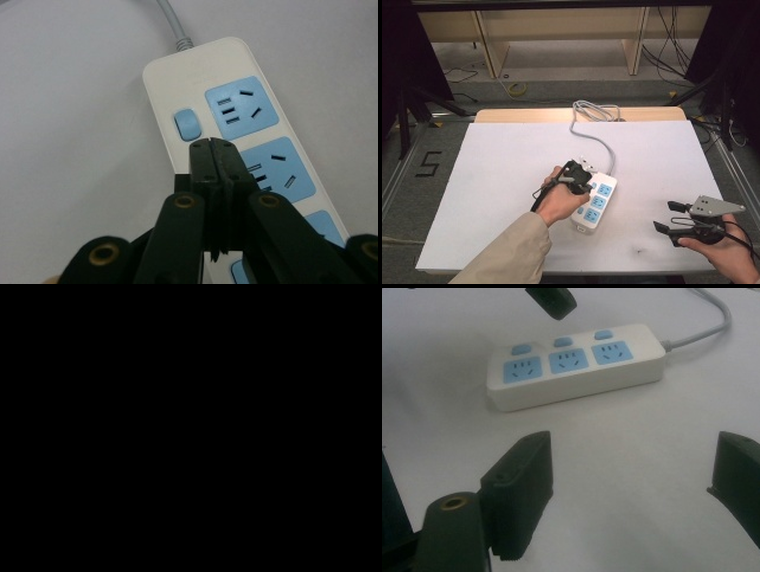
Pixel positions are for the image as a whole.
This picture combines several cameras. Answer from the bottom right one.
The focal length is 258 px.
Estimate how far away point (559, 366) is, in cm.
23.1
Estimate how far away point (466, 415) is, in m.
0.24
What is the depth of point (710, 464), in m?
0.19
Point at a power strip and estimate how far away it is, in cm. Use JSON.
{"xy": [579, 365], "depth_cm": 23.1}
